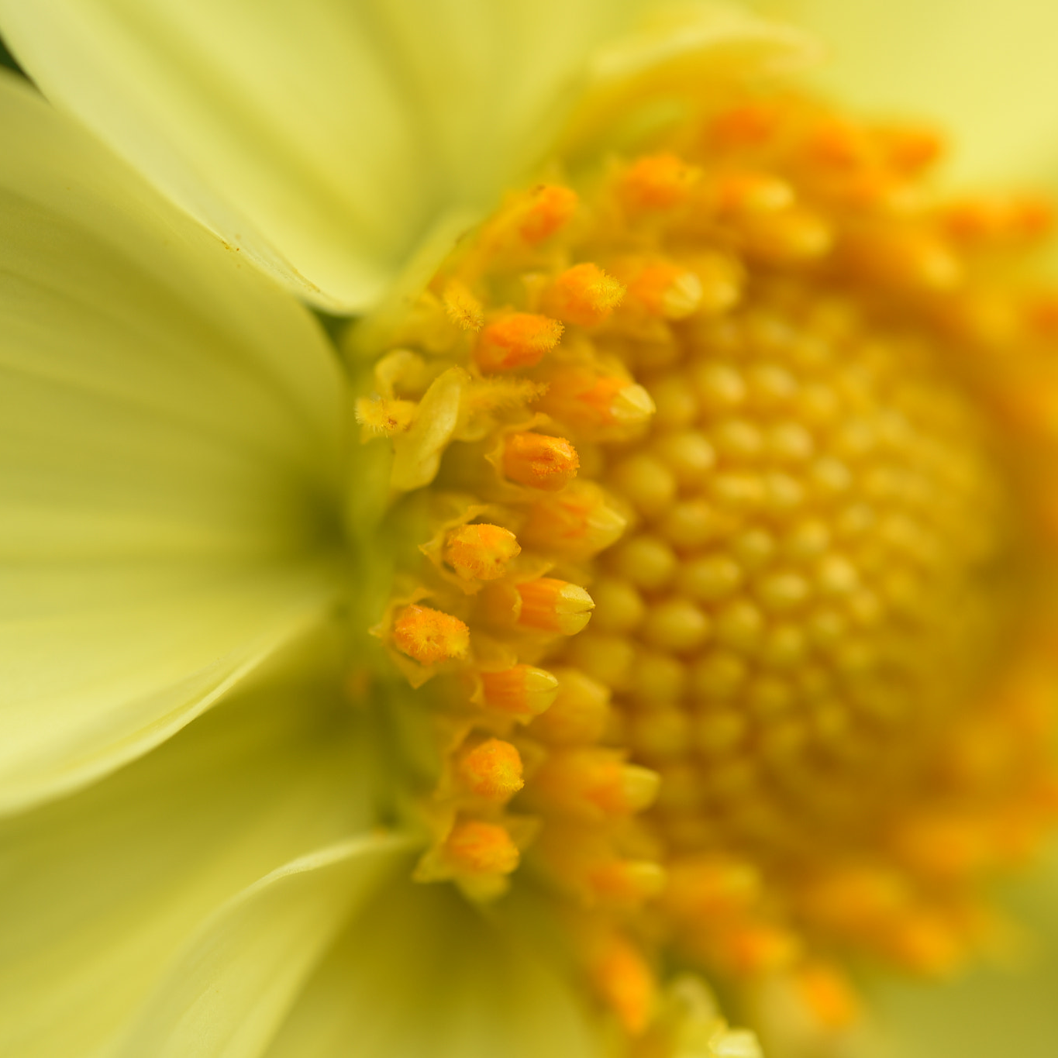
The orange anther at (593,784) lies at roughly 0.049 m from the camera.
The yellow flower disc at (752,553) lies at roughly 0.051 m from the camera.
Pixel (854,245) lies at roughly 0.055 m from the camera.
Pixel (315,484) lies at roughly 0.050 m from the camera.
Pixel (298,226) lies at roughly 0.048 m from the camera.
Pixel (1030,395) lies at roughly 0.059 m from the camera.
